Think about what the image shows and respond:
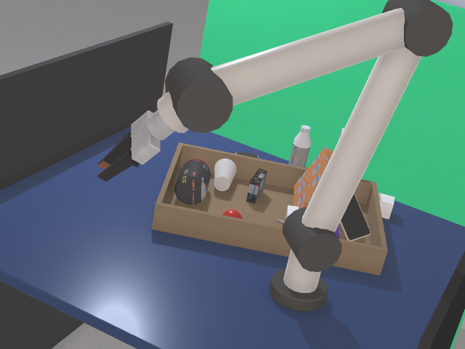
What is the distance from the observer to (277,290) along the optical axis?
73.33 inches

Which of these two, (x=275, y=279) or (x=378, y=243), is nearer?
(x=275, y=279)

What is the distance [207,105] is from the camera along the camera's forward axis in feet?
4.73

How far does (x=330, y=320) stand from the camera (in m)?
1.85

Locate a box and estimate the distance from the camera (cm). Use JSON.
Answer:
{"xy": [256, 185], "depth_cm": 226.2}

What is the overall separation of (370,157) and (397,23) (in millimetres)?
303

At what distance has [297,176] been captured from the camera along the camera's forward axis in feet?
7.85

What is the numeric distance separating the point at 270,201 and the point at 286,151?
25.00 inches

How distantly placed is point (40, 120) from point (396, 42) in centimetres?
101.8

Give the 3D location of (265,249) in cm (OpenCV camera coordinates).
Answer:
(8.5, 19.3, 206.3)

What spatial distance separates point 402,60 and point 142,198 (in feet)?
2.85

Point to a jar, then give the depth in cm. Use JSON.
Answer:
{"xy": [192, 182], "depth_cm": 217.8}

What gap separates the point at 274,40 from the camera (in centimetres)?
280.3

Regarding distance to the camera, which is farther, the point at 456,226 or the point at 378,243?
the point at 456,226

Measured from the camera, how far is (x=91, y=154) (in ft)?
7.84

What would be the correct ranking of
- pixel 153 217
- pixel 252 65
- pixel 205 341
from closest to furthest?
pixel 252 65 < pixel 205 341 < pixel 153 217

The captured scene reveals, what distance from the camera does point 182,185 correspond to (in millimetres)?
2185

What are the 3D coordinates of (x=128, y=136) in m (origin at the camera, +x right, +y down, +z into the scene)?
(-0.206, -0.075, 1.583)

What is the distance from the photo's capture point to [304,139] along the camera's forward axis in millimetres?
2481
